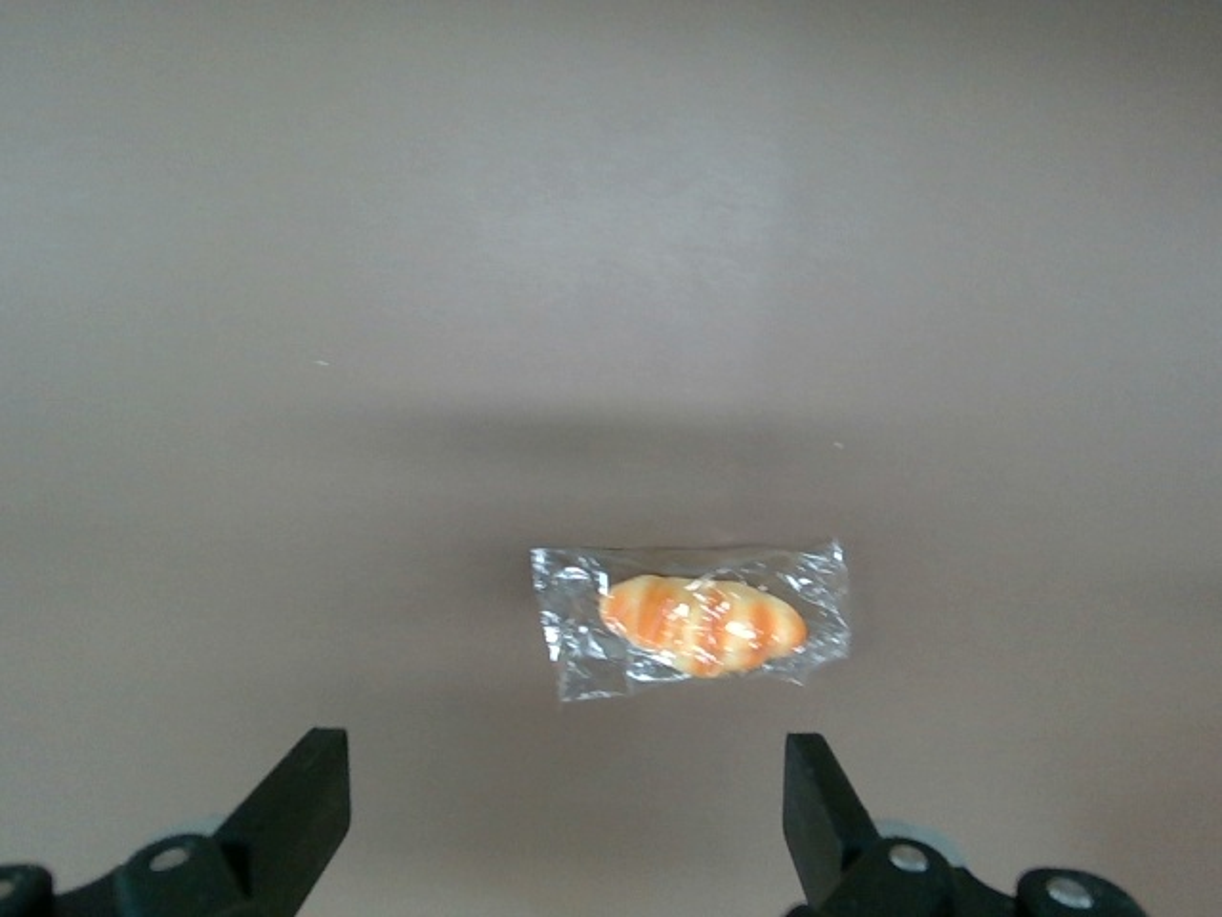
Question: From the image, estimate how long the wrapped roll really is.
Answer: Probably 12.9 cm.

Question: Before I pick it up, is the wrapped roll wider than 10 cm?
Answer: nope

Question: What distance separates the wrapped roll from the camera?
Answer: Roughly 45.9 cm.

